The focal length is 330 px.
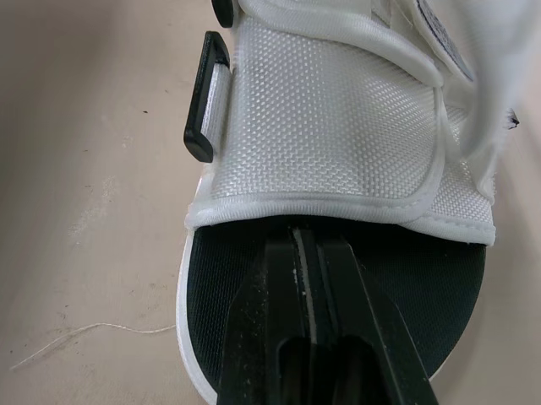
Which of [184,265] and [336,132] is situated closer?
[336,132]

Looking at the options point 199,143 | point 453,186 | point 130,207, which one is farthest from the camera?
point 130,207

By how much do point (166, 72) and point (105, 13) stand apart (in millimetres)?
59

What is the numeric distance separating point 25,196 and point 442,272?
5.98 inches

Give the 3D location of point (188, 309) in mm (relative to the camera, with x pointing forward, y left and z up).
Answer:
(96, 24, -31)

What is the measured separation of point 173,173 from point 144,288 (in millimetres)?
49

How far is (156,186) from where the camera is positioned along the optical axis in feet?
0.436

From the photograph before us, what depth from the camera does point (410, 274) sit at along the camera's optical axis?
4.05 inches

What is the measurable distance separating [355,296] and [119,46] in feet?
0.576

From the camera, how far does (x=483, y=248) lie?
4.52 inches

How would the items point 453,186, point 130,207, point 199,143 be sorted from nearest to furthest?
point 199,143
point 453,186
point 130,207

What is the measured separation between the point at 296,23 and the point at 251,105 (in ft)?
0.102

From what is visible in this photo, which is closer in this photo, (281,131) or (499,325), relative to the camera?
(281,131)

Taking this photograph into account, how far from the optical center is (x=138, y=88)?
0.517ft

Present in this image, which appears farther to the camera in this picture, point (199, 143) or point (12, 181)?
point (12, 181)

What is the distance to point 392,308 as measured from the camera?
0.064 metres

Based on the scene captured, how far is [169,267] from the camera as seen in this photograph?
11.7 centimetres

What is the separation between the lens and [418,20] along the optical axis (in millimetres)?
104

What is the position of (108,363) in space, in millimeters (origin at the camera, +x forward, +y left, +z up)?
(100, 50, -49)

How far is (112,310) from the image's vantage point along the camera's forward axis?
108 mm

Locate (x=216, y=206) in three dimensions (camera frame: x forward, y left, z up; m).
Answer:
(0.087, 0.014, -0.001)

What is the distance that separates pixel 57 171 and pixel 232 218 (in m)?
0.089

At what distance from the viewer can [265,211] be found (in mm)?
83
